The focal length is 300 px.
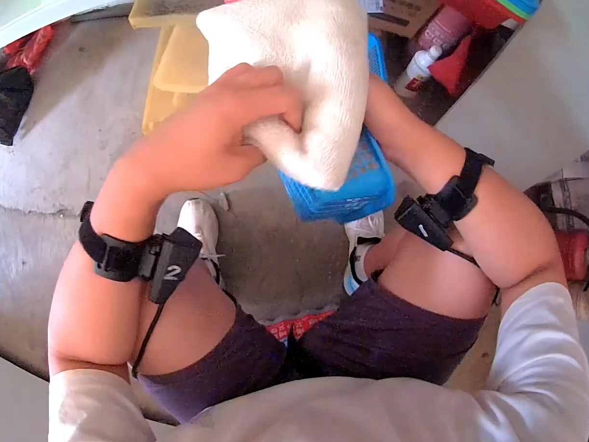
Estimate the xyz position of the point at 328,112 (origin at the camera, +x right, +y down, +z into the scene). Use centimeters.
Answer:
(2.7, -8.0, 21.1)

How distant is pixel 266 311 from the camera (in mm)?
809

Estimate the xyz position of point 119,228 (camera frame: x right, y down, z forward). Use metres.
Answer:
(-0.130, 0.005, 0.194)

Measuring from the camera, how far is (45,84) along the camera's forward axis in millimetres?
745

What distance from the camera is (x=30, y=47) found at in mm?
675

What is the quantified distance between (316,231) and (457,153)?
1.914ft

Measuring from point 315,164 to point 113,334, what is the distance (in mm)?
229

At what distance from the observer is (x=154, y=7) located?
1.938 ft

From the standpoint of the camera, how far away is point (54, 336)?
207mm

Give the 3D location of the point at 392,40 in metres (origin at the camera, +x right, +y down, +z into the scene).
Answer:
(0.357, -0.595, 0.830)

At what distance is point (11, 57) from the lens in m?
0.633

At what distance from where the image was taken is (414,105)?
815 millimetres

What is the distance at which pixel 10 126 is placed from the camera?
70.0 cm

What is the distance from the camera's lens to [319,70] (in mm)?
216
